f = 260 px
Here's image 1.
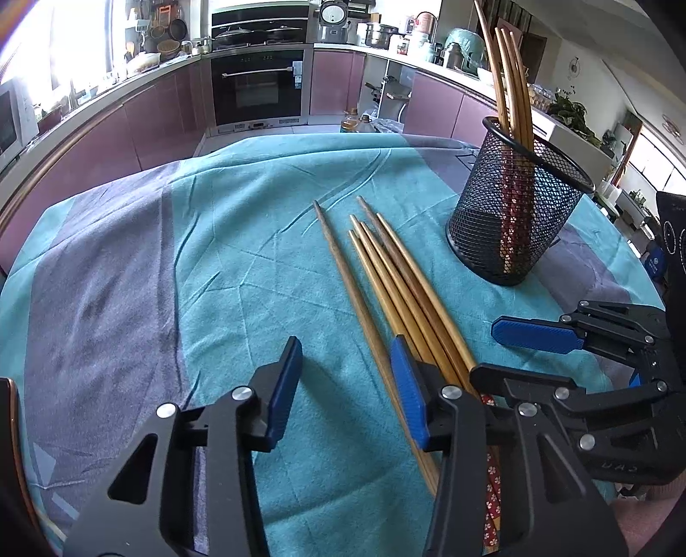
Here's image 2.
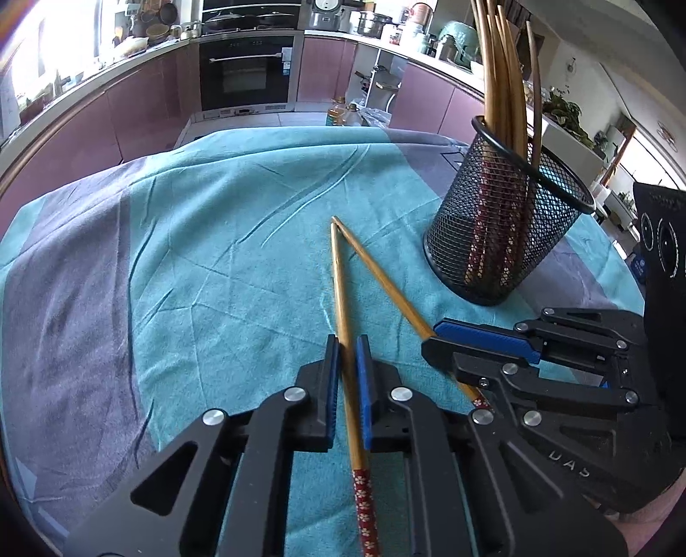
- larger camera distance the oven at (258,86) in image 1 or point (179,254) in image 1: the oven at (258,86) in image 1
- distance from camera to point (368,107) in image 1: 1642 mm
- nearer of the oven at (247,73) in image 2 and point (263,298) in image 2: point (263,298) in image 2
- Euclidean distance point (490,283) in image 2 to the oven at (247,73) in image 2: 2274 mm
